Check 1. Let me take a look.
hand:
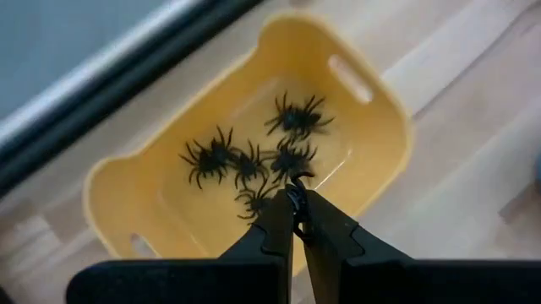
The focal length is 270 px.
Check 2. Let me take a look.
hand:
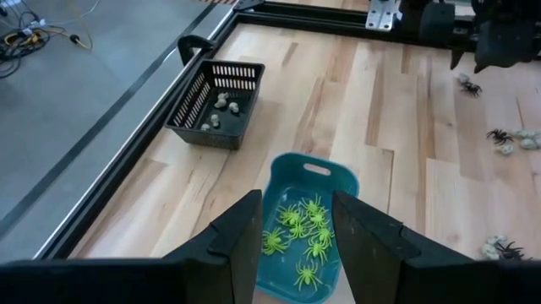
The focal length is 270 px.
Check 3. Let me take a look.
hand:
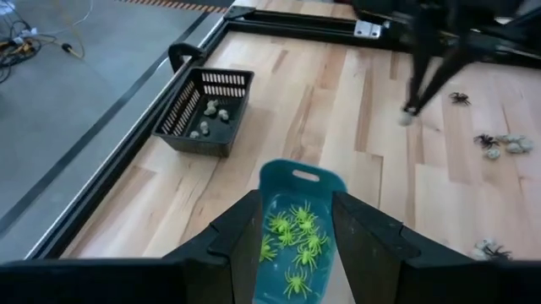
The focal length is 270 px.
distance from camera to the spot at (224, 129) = 17.2 inches
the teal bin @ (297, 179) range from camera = 13.4 inches
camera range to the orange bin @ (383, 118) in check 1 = 5.9 inches
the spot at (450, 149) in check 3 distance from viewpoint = 15.7 inches
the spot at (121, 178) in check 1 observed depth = 5.8 inches
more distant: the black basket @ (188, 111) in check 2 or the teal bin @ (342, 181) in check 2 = the black basket
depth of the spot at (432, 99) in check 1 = 7.9 inches
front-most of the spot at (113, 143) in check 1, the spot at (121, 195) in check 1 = the spot at (121, 195) in check 1
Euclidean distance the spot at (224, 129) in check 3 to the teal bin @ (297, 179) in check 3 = 6.4 inches
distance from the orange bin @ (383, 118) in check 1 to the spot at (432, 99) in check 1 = 3.1 inches
